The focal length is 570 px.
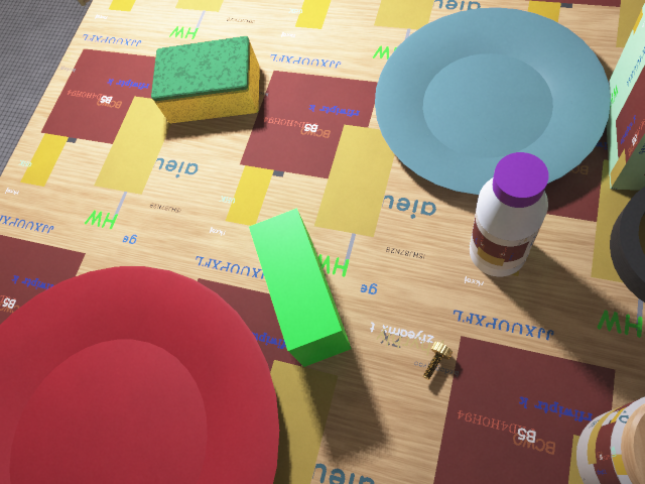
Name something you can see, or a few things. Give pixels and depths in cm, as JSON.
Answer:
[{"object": "plate", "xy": [491, 96], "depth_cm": 48.4}, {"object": "bottle", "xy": [509, 214], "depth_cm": 34.3}, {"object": "sponge", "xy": [207, 80], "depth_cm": 49.5}, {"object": "bolt", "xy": [438, 355], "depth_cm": 40.2}]

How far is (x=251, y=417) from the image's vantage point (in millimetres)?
402

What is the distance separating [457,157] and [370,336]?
16.2 centimetres

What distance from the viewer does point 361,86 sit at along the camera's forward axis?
516 millimetres

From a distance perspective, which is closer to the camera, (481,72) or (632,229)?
(632,229)

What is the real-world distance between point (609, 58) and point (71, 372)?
0.513 metres

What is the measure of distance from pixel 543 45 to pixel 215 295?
346 millimetres

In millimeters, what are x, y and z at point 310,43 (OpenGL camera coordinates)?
(-11, 189, -545)

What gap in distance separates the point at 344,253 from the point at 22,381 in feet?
0.895

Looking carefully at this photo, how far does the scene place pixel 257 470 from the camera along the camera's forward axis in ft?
1.265

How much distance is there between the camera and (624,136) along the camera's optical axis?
1.349ft

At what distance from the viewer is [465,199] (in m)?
0.456

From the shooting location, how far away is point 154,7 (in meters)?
0.599

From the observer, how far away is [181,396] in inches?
16.79

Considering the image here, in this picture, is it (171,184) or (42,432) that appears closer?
(42,432)

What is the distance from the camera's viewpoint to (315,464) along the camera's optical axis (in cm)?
39.6

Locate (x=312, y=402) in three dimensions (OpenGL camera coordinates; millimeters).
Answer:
(-7, -116, -413)

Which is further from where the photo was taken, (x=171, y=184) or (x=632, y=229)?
(x=171, y=184)
